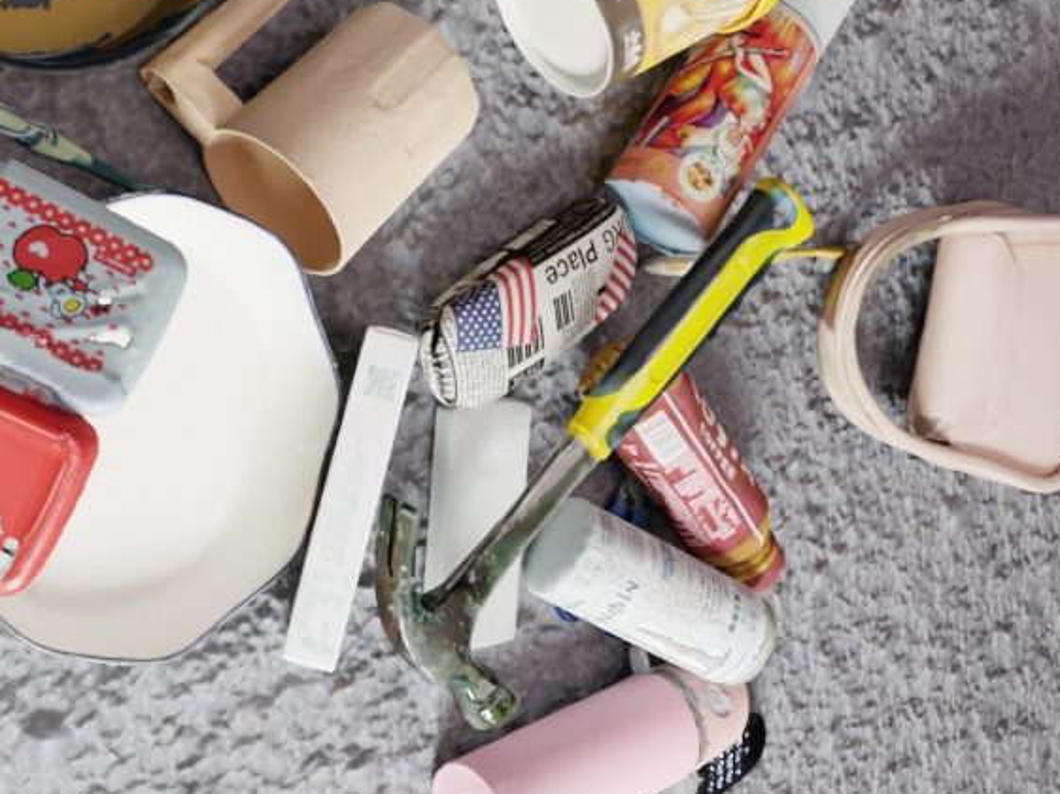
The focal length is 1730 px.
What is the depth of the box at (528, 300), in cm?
91.9
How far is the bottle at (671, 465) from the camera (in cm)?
98.9
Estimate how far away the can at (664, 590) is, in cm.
96.3
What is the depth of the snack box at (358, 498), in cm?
82.5
